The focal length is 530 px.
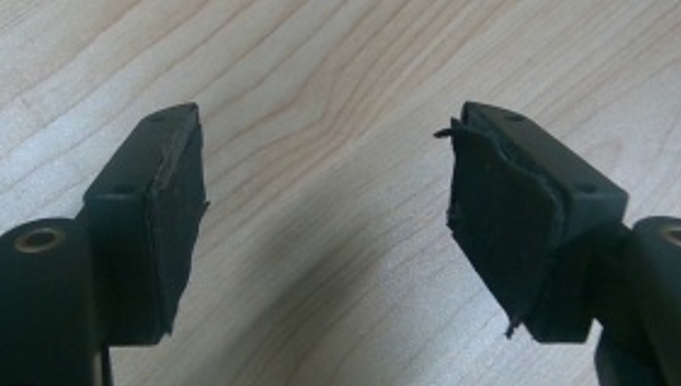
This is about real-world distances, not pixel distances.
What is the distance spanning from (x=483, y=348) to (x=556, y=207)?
0.066 m

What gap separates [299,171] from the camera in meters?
0.137

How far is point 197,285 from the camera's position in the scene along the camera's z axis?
12.7cm

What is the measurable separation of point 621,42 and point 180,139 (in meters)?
0.134

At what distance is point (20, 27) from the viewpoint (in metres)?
0.135

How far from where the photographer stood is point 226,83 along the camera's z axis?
0.458 ft

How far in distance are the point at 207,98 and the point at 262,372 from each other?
0.071m

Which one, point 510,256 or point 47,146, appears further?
point 47,146

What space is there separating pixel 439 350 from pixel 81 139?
105 millimetres

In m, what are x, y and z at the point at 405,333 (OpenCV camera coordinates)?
(0.015, 0.034, 0.131)

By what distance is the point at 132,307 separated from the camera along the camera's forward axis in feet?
0.257

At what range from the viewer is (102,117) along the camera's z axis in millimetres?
133

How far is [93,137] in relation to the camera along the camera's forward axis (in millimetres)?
131

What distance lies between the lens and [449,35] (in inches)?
5.98

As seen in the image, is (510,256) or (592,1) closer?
(510,256)

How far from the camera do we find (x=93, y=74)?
13.5cm

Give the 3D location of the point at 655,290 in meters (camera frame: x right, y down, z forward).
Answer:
(0.038, 0.012, 0.068)

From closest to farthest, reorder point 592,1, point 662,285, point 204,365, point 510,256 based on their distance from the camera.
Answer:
point 662,285, point 510,256, point 204,365, point 592,1

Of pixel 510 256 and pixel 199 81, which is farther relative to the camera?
pixel 199 81

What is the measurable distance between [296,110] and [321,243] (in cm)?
3.6

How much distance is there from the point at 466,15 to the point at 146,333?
124mm

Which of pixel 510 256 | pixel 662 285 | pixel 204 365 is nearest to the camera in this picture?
pixel 662 285

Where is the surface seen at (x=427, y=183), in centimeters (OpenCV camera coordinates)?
(2.2, -0.3, 14.1)
